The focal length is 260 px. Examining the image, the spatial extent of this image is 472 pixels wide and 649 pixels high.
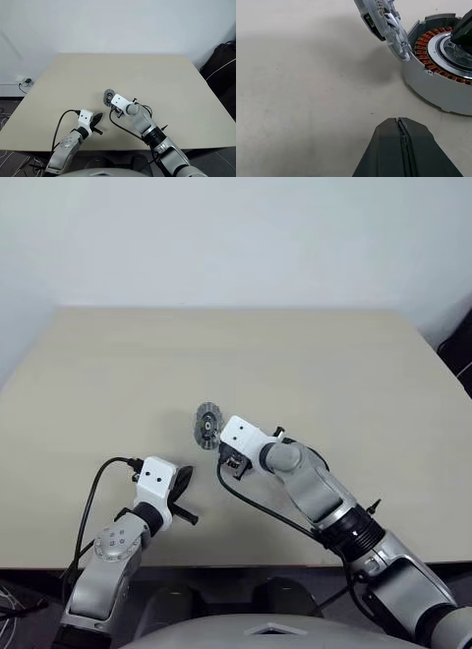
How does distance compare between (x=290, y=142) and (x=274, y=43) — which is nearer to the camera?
(x=290, y=142)

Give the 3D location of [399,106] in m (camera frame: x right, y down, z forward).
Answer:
(0.030, 0.012, 0.166)

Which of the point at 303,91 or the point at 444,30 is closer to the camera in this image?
the point at 303,91

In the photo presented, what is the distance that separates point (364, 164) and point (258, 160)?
0.09 m

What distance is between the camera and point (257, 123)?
0.16 metres

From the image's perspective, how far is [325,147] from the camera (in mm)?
144

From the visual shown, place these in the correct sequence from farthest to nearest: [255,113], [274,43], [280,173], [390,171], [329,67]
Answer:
[274,43] > [329,67] > [255,113] > [280,173] > [390,171]

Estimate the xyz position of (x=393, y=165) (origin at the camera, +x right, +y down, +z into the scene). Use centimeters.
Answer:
(1.0, 2.0, 6.5)

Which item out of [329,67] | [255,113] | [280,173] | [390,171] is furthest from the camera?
[329,67]

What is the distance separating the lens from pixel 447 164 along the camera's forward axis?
0.07 metres

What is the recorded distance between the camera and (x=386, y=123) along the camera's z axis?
0.317 feet

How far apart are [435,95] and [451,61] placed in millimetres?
28

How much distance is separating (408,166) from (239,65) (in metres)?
0.17

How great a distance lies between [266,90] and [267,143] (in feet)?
0.14

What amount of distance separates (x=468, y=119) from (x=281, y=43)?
0.15m

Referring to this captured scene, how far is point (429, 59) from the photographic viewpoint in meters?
0.17

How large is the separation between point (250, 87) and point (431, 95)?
11.9cm

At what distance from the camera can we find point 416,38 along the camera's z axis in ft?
0.62

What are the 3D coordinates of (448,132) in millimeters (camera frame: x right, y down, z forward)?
(57, 26, 150)

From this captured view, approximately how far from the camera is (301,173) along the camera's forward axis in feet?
0.43

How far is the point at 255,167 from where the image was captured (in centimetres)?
13.5

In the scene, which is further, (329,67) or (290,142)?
(329,67)

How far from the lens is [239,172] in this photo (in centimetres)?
13.3
